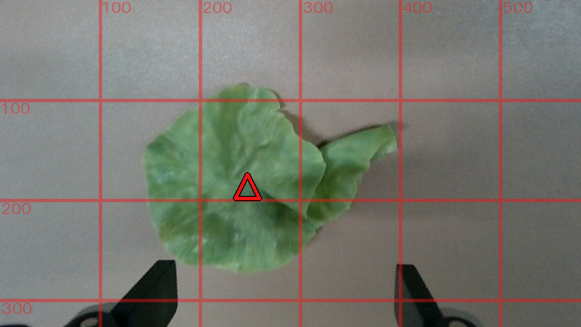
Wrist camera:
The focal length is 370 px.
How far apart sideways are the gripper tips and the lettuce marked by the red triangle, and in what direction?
Left: 2.6 centimeters.
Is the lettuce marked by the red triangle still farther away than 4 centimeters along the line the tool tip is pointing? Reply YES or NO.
YES.
